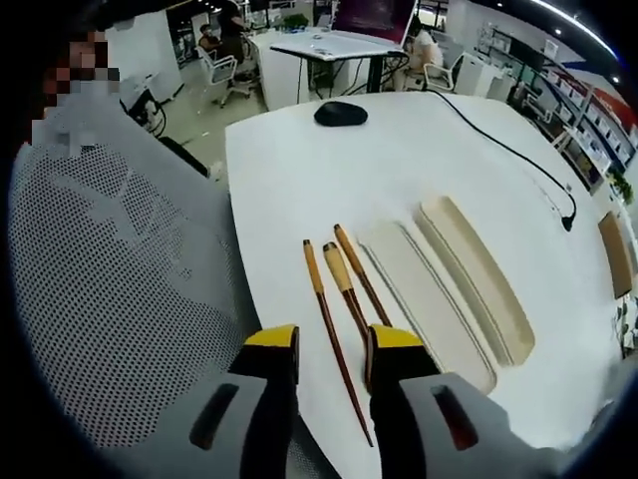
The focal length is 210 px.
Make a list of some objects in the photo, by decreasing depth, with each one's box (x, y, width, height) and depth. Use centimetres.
1. black computer mouse: [314, 101, 54, 26], 34.2 cm
2. wooden chopstick: [334, 225, 58, 102], 23.0 cm
3. wooden chopstick: [323, 242, 45, 104], 21.6 cm
4. wooden chopstick: [303, 240, 71, 207], 20.2 cm
5. beige plastic case: [358, 222, 138, 171], 20.1 cm
6. beige plastic case: [415, 197, 120, 168], 16.8 cm

